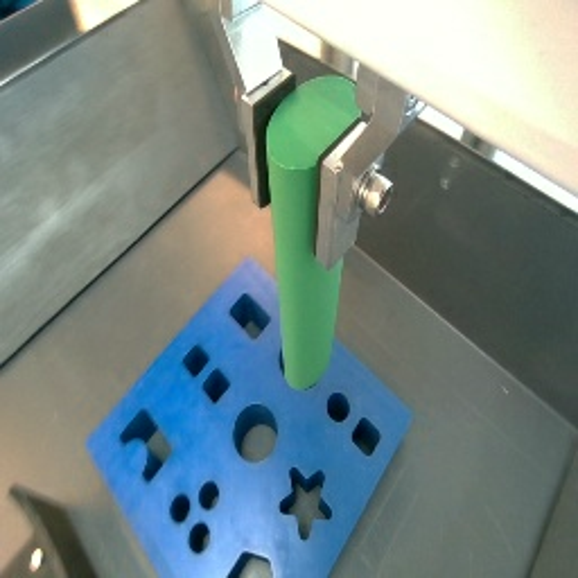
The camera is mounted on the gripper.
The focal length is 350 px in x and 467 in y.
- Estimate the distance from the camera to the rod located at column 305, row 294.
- 16.3 centimeters
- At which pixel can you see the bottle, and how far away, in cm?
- I can't see the bottle here.
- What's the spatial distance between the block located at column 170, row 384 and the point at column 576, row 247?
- 39.8 centimeters
